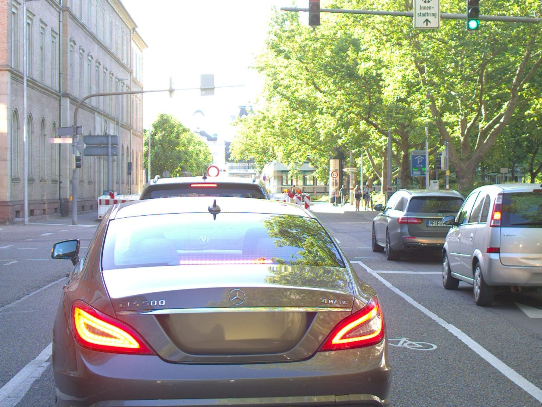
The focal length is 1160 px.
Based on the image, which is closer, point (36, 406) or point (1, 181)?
point (36, 406)

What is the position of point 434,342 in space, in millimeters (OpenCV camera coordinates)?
(1630, 1368, 11566)

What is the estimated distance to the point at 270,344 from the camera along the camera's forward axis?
225 inches

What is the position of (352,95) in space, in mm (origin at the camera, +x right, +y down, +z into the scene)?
(4661, -6121, 66315)

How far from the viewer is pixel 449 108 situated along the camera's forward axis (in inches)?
2148

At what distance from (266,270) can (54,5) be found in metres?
47.8

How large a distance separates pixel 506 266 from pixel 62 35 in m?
42.5

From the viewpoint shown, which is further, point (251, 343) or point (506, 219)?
point (506, 219)

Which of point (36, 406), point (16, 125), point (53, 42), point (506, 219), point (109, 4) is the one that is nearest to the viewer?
point (36, 406)

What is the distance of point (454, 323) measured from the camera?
13119mm

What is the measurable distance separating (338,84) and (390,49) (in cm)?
1431

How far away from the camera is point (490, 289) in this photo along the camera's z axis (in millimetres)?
14881

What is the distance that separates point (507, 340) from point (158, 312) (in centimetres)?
681

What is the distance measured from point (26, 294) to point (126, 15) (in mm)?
62483

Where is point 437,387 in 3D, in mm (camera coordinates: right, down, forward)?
(1284, 1406, 8964)

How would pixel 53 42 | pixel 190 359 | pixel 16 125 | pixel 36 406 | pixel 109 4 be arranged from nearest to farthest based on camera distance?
pixel 190 359, pixel 36 406, pixel 16 125, pixel 53 42, pixel 109 4

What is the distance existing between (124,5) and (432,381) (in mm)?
68973

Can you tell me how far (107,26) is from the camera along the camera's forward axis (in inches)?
2716

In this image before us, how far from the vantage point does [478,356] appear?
10.6 m

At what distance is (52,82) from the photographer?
52617mm

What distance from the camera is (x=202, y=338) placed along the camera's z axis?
18.7 feet

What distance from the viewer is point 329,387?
575 cm

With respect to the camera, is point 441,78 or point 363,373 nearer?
point 363,373
